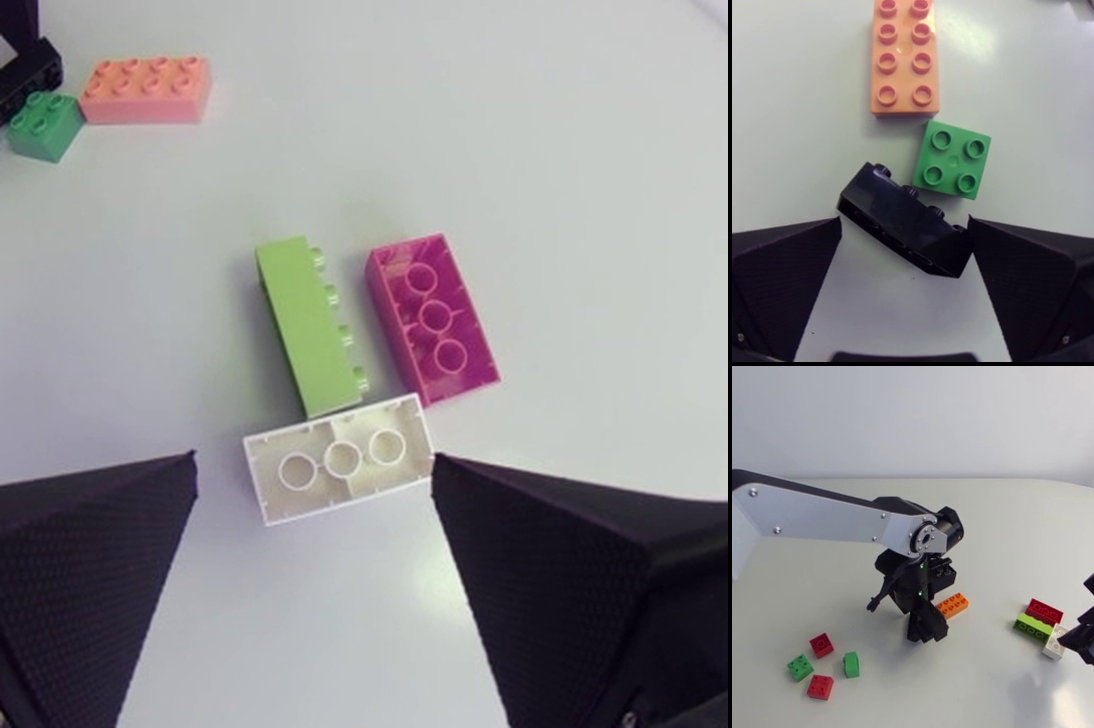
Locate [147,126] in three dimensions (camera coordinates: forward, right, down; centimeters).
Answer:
(20.4, -10.7, -11.9)

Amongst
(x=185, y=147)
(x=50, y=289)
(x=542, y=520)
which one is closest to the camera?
(x=542, y=520)

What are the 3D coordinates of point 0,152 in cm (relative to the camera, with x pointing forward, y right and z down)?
(19.0, -19.6, -11.5)

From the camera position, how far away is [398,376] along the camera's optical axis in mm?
194

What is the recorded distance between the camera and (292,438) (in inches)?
6.51

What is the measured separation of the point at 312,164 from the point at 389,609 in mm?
196

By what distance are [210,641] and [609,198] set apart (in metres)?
0.290

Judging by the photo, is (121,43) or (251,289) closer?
(251,289)

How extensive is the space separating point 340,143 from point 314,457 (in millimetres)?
148

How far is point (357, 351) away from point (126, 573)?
0.131 m

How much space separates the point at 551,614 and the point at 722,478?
22.0cm

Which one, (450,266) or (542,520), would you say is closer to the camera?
(542,520)

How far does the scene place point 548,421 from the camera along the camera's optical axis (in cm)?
20.0

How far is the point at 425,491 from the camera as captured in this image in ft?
0.611

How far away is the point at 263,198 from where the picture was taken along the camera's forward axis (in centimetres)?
20.4

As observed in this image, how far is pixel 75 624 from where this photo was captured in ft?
0.200

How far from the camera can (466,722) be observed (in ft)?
0.543

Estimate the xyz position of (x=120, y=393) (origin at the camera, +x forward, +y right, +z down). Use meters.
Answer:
(0.176, -0.097, 0.013)

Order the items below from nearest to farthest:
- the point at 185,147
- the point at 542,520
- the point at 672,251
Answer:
the point at 542,520
the point at 185,147
the point at 672,251

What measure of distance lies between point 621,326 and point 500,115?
0.130 meters

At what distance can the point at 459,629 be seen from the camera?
175mm

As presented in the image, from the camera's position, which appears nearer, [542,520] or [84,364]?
[542,520]

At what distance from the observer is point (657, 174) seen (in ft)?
0.811
